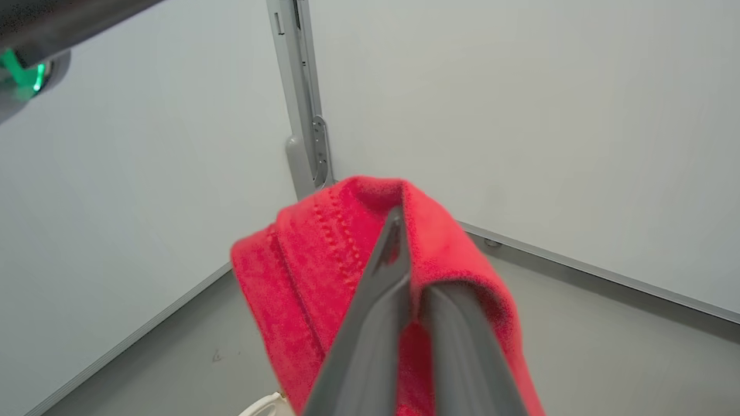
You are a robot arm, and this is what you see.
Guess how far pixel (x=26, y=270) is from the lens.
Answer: ~18 inches.
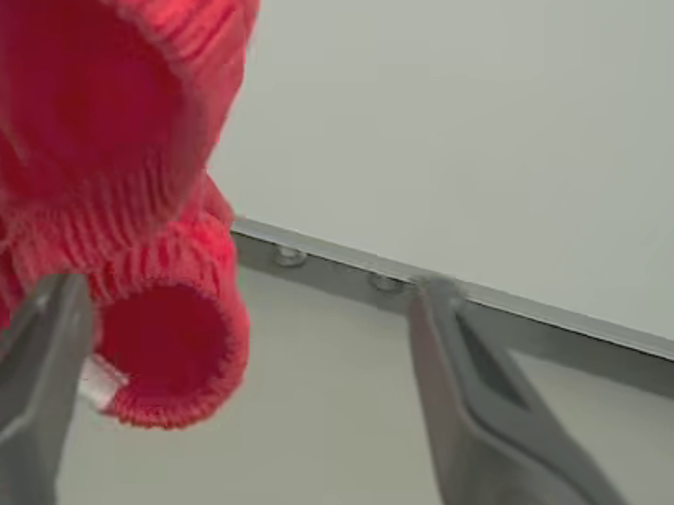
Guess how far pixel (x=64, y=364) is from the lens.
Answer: ~4 inches.
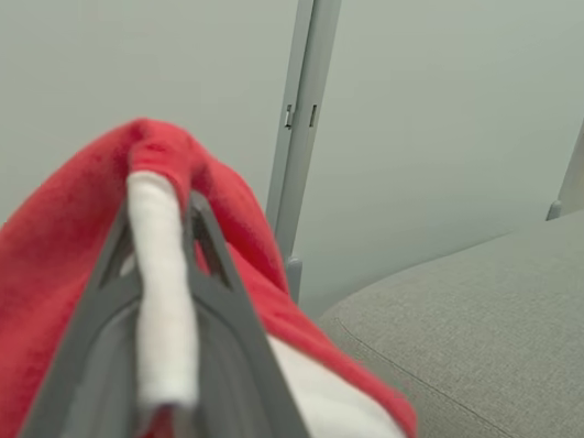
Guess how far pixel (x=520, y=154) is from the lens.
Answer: ~53 inches.
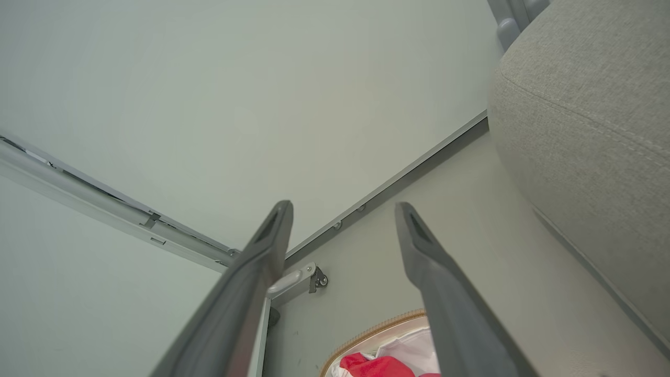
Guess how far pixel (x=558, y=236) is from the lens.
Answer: ~17 inches.
